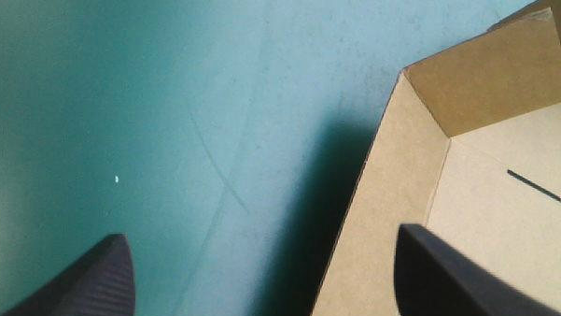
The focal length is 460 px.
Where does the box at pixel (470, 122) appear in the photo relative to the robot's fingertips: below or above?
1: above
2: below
1
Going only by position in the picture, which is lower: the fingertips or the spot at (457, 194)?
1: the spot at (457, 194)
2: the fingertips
2
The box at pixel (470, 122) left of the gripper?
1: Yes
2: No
2
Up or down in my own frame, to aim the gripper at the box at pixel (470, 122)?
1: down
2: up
1
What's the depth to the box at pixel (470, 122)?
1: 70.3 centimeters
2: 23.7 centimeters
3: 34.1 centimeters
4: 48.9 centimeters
3
